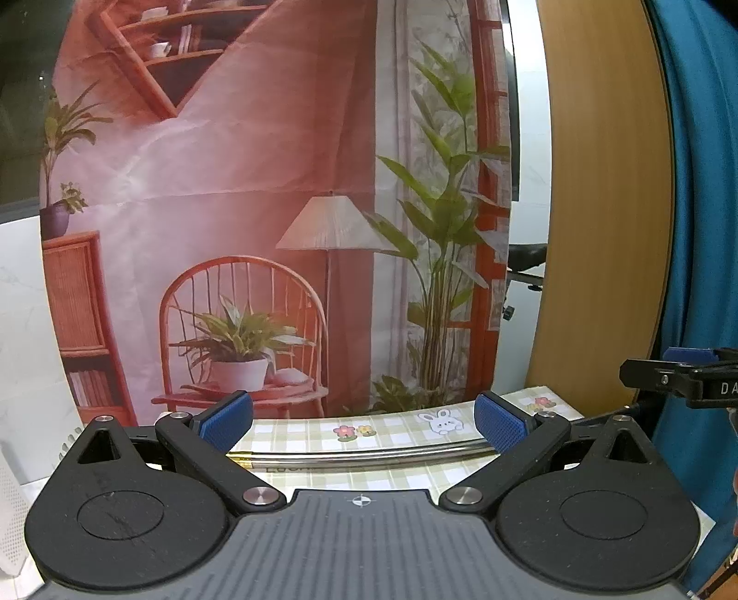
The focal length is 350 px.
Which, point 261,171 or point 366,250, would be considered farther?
point 366,250

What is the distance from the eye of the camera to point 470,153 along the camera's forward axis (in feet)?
2.507

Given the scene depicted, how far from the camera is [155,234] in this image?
2.100ft

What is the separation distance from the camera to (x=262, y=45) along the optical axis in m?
0.571

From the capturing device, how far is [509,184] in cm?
81.2

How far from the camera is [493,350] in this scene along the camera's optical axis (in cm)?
93.4

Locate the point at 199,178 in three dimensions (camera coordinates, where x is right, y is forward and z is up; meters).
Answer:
(-0.346, 0.635, 0.282)

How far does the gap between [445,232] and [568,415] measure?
52.1 cm

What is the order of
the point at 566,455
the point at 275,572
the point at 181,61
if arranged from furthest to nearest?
1. the point at 181,61
2. the point at 566,455
3. the point at 275,572

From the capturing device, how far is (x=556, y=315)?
0.727 metres

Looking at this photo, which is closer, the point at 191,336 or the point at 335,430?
the point at 335,430

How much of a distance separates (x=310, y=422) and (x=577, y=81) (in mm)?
971

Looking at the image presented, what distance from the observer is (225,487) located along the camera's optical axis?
6.2 cm

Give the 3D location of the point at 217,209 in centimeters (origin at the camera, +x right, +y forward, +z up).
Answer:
(-30.8, 66.4, 21.7)

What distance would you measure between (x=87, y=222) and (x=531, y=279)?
129.2 cm

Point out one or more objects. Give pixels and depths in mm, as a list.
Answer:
- checked tablecloth [396, 427]: 648 mm
- metal rod [369, 457]: 528 mm
- printed backdrop [258, 185]: 672 mm
- wooden panel [599, 208]: 601 mm

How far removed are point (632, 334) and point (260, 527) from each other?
0.830m

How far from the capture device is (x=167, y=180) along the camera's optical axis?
61.5 centimetres
